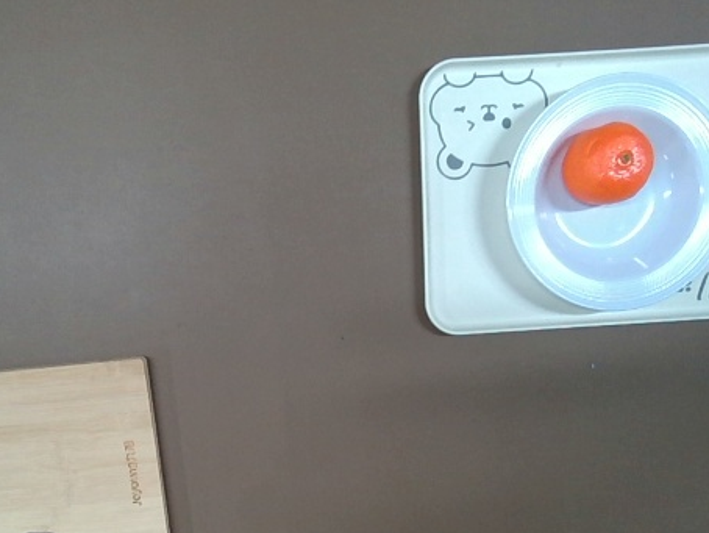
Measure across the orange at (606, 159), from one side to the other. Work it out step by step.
Physical size ≈ 6.7 cm
Edges: (597, 128), (619, 200)
Size in pixels = √((619 − 597)² + (200 − 128)²) = 75 px
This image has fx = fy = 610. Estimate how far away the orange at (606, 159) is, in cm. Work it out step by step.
Depth = focal length × physical size / size in pixels = 610 × 6.7 / 75 = 54.5 cm
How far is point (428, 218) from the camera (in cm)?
60.3
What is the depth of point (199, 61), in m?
0.58
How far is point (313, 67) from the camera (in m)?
0.58
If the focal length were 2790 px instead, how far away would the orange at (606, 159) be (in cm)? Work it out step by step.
Depth = focal length × physical size / size in pixels = 2790 × 6.7 / 75 = 249.2 cm
